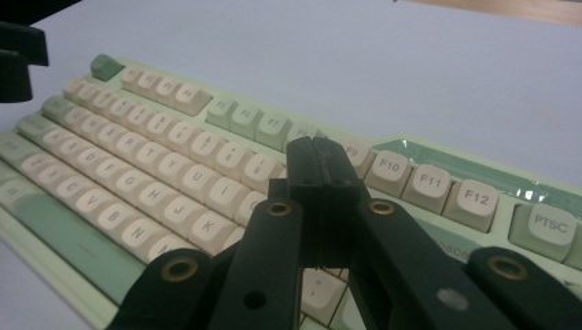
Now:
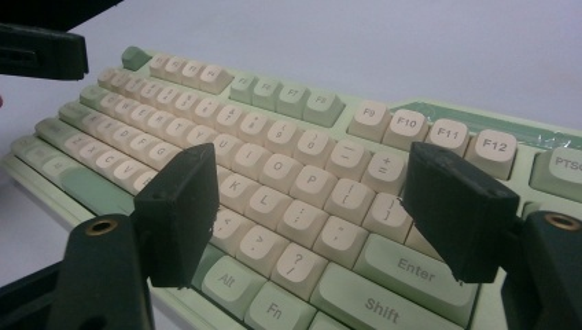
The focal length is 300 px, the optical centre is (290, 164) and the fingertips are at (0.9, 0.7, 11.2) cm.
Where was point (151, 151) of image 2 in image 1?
[119, 181]
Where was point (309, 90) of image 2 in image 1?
[290, 120]
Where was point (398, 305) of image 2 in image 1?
out of view
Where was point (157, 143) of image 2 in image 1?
[126, 170]
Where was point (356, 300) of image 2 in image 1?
out of view
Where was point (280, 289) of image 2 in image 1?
out of view
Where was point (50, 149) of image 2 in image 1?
[6, 169]
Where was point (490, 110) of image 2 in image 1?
[472, 153]
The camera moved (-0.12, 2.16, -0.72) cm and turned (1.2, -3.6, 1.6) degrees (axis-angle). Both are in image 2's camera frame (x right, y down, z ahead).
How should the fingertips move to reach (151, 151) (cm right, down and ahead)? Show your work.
In image 1: (119, 181)
Lens distortion: small
With the camera's turn undone = (119, 181) rotated by (-1.2, 3.6, -1.6) degrees = (144, 191)
Shift in y = 191 − 151 = 40 px
Pixels from centre = 191 − 164 = 27 px
Depth = (focal length × move down − pixels from centre × move ahead) / shift = (300 × 2.16 − 27 × (-0.72)) / 40 = (648 − (-19.44)) / 40 = 667.44 / 40 = 16.7 cm
Right of the camera = (x − centre x) × depth / focal length = (151 − 290) × 16.7 / 300 = -7.7 cm
Down from the camera = (y − centre y) × depth / focal length = (151 − 164) × 16.7 / 300 = -0.7 cm
Offset = (right, down, depth) − fingertips = (-7.7, -0.7, 16.7) − (0.9, 0.7, 11.2) = (-8.6, -1.4, 5.5) cm
Between the fingers? no
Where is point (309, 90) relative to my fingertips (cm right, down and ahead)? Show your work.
In image 1: (290, 120)
Lens distortion: small
With the camera's turn undone = (290, 120) rotated by (-1.2, 3.6, -1.6) degrees = (308, 126)
Shift in y = 126 − 90 = 36 px
Pixels from centre = 126 − 164 = -38 px
Depth = (focal length × move down − pixels from centre × move ahead) / shift = (300 × 2.16 − (-38) × (-0.72)) / 36 = (648 − 27.36) / 36 = 620.64 / 36 = 17.2 cm
Right of the camera = (x − centre x) × depth / focal length = (309 − 290) × 17.2 / 300 = 1.1 cm
Down from the camera = (y − centre y) × depth / focal length = (90 − 164) × 17.2 / 300 = -4.2 cm
Offset = (right, down, depth) − fingertips = (1.1, -4.2, 17.2) − (0.9, 0.7, 11.2) = (0.2, -4.9, 6.0) cm
Between the fingers? no
